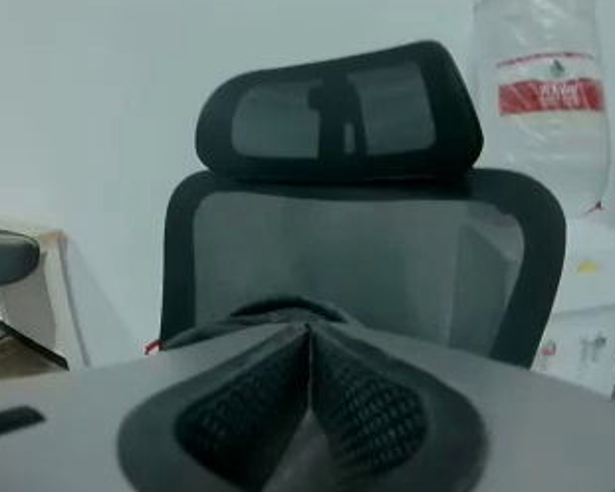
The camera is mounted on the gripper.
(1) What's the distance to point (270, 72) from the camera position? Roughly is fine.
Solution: 37cm
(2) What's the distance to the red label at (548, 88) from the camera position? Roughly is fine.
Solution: 35cm
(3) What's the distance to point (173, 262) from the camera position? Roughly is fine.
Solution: 45cm
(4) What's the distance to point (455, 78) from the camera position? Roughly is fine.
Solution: 22cm
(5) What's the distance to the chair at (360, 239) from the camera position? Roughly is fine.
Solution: 34cm
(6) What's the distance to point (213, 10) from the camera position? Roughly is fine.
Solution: 63cm
